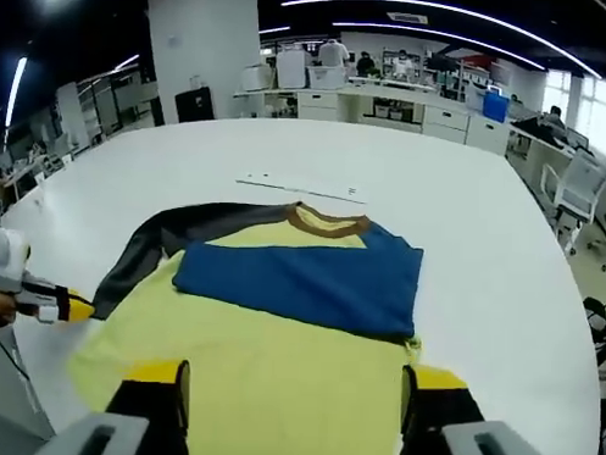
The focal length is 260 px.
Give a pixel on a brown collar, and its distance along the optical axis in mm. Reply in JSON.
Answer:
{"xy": [327, 221], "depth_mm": 410}

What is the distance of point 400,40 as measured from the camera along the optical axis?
458.6cm

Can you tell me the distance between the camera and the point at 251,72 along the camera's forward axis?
88.41 inches

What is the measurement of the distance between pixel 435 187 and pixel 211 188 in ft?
1.644

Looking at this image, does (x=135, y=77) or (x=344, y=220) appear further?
(x=135, y=77)

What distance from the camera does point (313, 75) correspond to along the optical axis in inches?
82.16

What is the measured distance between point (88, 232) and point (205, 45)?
2.782 m

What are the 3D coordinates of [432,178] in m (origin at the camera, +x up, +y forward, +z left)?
(0.120, 0.555, -0.309)

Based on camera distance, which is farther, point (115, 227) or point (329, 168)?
point (329, 168)

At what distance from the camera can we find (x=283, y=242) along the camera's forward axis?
371mm

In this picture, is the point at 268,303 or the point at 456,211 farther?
the point at 456,211

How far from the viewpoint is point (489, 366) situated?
0.194 metres

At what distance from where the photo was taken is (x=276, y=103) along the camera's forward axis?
11.488ft

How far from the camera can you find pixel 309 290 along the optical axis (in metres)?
0.293

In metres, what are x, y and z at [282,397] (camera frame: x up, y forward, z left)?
(-0.152, 0.195, 0.017)

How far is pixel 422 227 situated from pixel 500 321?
20.4 centimetres

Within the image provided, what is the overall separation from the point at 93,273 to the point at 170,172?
406mm

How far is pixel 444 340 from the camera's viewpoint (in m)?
0.231
